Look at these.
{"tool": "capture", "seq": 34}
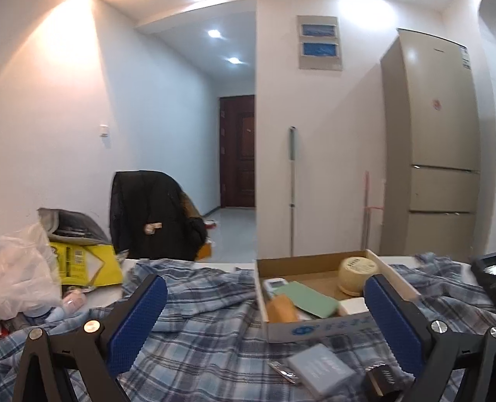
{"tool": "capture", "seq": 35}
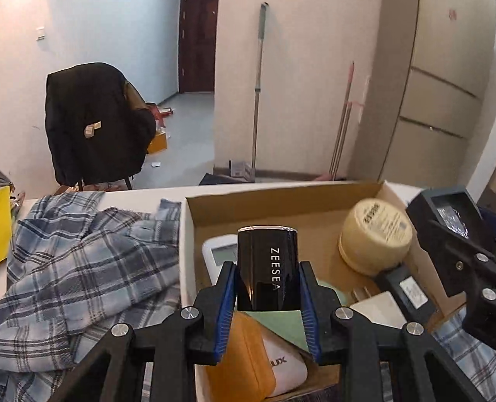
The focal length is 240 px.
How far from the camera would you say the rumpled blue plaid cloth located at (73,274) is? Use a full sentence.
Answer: The camera is separated from the rumpled blue plaid cloth located at (73,274) by 17.5cm.
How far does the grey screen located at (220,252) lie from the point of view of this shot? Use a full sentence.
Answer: The estimated depth of the grey screen located at (220,252) from the camera is 20.5cm.
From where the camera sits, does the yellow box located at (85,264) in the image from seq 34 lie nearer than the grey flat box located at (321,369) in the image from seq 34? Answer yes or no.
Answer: No
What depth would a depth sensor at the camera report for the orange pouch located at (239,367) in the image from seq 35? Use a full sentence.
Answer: The estimated depth of the orange pouch located at (239,367) in the image from seq 35 from the camera is 11.4cm.
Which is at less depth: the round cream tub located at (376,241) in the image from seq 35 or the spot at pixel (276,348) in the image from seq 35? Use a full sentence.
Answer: Between the round cream tub located at (376,241) in the image from seq 35 and the spot at pixel (276,348) in the image from seq 35, the one closer to the camera is the spot at pixel (276,348) in the image from seq 35.
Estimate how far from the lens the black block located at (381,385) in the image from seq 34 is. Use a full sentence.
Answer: In camera coordinates, the black block located at (381,385) in the image from seq 34 has a depth of 14.9cm.
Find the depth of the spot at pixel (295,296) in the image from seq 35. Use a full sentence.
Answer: The camera's distance to the spot at pixel (295,296) in the image from seq 35 comes out to 10.2cm.
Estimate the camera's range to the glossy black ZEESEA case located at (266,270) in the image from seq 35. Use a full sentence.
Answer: The distance from the camera to the glossy black ZEESEA case located at (266,270) in the image from seq 35 is 10.5cm.
